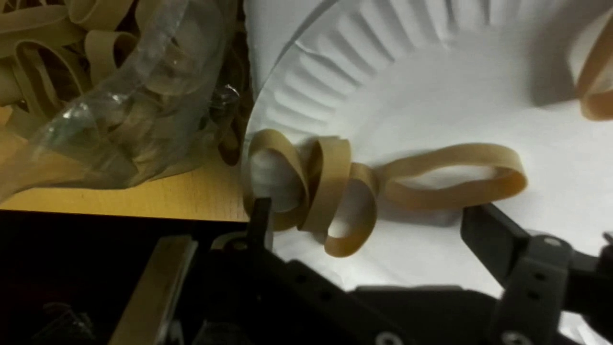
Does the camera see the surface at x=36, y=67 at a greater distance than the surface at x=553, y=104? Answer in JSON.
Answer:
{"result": true}
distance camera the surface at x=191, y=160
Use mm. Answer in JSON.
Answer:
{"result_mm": 195}
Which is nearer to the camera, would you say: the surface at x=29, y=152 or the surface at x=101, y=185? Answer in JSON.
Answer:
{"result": "surface at x=29, y=152"}
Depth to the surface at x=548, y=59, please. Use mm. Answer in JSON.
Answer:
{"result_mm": 116}
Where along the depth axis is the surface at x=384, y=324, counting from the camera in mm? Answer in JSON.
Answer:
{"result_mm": 74}
